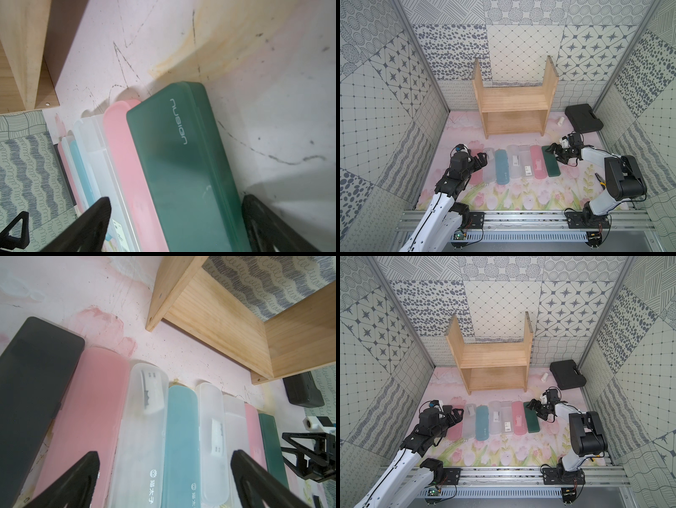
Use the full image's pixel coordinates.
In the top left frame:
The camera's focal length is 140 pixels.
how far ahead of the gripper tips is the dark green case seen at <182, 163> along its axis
0.7cm
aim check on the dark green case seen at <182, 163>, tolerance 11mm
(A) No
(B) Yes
A
